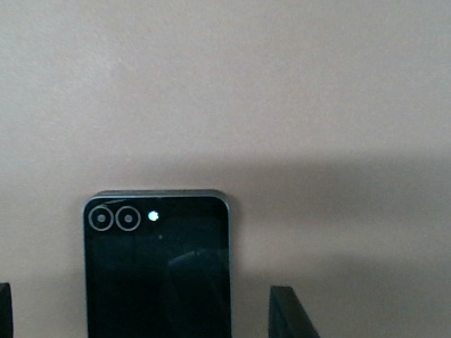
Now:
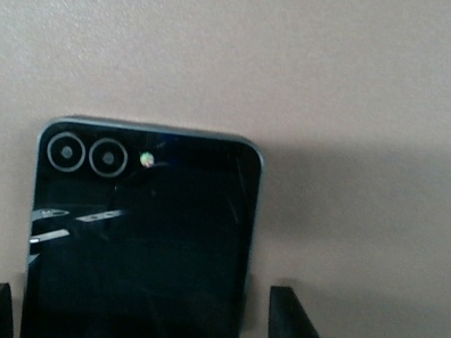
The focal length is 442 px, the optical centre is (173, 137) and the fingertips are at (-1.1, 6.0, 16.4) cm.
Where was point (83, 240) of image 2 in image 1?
[120, 275]
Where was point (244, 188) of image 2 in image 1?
[219, 226]
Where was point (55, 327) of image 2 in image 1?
[109, 332]
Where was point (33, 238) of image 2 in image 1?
[87, 276]
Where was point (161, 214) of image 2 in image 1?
[170, 248]
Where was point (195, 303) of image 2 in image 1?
[197, 309]
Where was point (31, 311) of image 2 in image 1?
[93, 326]
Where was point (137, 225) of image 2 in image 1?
[153, 260]
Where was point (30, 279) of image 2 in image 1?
[88, 304]
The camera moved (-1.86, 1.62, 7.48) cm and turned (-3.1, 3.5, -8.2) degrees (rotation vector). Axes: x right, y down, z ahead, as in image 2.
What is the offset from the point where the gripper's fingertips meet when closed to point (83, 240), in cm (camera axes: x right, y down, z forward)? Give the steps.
Same point in image 1: (120, 275)
Lens distortion: small
With the camera's turn undone = (120, 275) rotated by (3.1, -3.5, 8.2) degrees = (76, 240)
Disparity in x = 76 − 83 = -7 px, too small to triangulate
Depth by eye ≈ 14.6 cm
Right of the camera = (x − centre x) × depth / focal length = (83 − 173) × 14.6 / 442 = -3.0 cm
Down from the camera = (y − centre y) × depth / focal length = (240 − 137) × 14.6 / 442 = 3.4 cm
Offset = (right, down, depth) − fingertips = (-3.0, 3.4, 14.6) − (-1.1, 6.0, 16.4) = (-1.9, -2.6, -1.8) cm
Between the fingers? no
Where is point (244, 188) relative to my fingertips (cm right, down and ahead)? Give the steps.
Same point in image 1: (219, 226)
Lens distortion: small
With the camera's turn undone = (219, 226) rotated by (3.1, -3.5, 8.2) degrees = (180, 205)
Disparity in x = 180 − 244 = -64 px
Pixels from centre = 180 − 173 = 7 px
Depth = (focal length × move right − pixels from centre × move ahead) / disparity = (442 × (-1.86) − 7 × 7.48) / (-64) = (-822.12 − 52.36) / (-64) = -874.48 / (-64) = 13.7 cm
Right of the camera = (x − centre x) × depth / focal length = (244 − 173) × 13.7 / 442 = 2.2 cm
Down from the camera = (y − centre y) × depth / focal length = (188 − 137) × 13.7 / 442 = 1.6 cm
Offset = (right, down, depth) − fingertips = (2.2, 1.6, 13.7) − (-1.1, 6.0, 16.4) = (3.3, -4.4, -2.7) cm
Between the fingers? no
